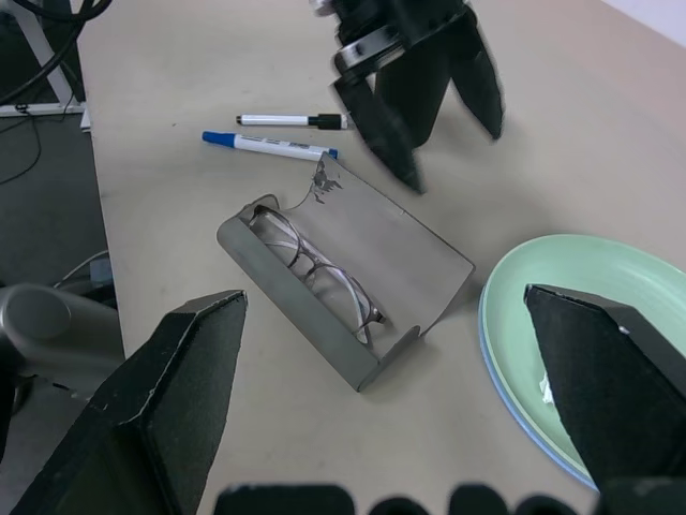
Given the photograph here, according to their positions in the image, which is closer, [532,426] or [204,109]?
[532,426]

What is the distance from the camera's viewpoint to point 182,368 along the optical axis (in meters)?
0.07

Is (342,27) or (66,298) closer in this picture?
(342,27)

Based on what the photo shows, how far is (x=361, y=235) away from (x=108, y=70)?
1.171 feet

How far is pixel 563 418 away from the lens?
0.284 feet

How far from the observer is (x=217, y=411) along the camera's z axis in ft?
0.28

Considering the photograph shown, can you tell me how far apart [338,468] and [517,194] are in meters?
0.28

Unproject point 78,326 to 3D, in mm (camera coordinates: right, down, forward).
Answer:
(-264, 68, 423)

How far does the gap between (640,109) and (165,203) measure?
0.52 m

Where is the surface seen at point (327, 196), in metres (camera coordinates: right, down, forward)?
(-0.009, -0.052, 0.354)

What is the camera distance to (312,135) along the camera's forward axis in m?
0.41

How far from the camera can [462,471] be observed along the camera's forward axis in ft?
0.77

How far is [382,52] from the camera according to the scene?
214 millimetres

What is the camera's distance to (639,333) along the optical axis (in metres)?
0.07

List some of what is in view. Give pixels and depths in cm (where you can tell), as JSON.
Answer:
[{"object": "green plate", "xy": [600, 291]}, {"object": "open case", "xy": [406, 254], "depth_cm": 31.9}, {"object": "glasses", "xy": [316, 269]}]

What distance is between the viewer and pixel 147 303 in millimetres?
291

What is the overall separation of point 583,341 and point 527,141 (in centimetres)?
39.7

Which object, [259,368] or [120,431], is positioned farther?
[259,368]
